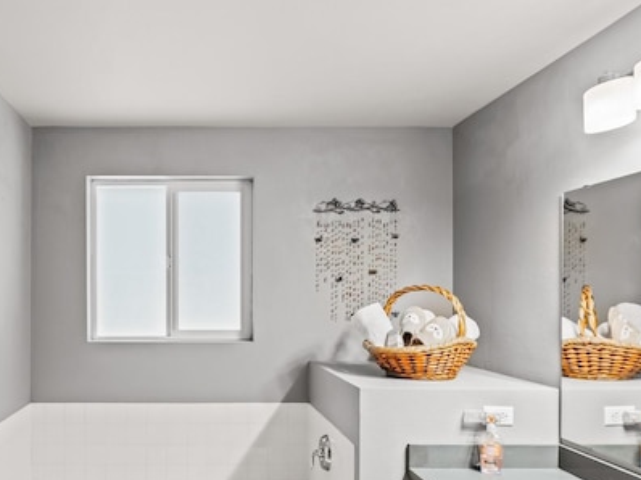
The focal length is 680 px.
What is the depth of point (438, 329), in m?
3.01
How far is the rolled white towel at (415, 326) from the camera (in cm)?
310.9
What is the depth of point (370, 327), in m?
3.29
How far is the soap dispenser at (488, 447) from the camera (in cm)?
264.8
